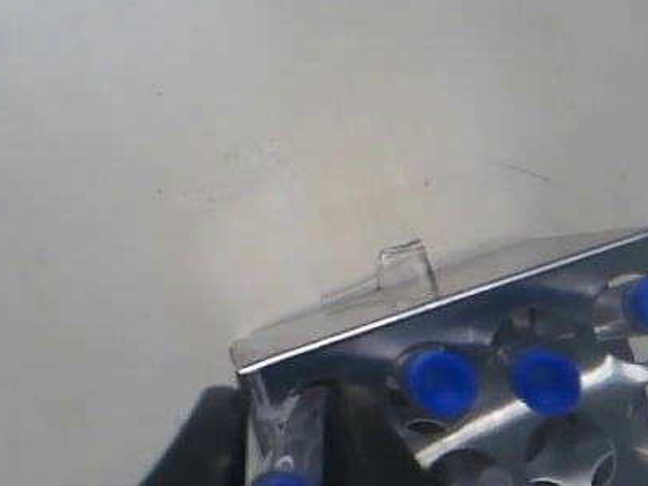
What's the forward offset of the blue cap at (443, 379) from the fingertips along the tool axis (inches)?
Something like 1.1 in.
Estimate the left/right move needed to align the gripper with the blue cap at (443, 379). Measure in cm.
Close to 2.9 cm to the right.
